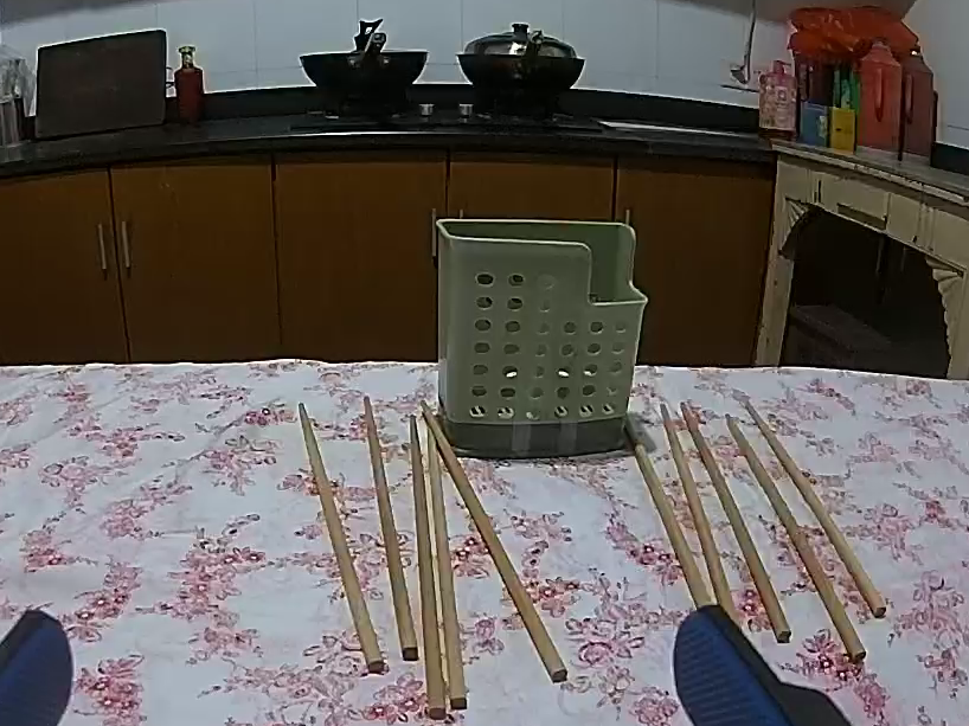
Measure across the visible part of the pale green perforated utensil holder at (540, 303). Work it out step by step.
Actual size ~ 13.1 cm
Edges: (438, 338), (639, 338)
Apparent size = 639 - 438 = 201 px
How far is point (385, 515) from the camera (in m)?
0.411
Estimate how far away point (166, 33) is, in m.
1.858
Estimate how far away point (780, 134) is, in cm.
185.3
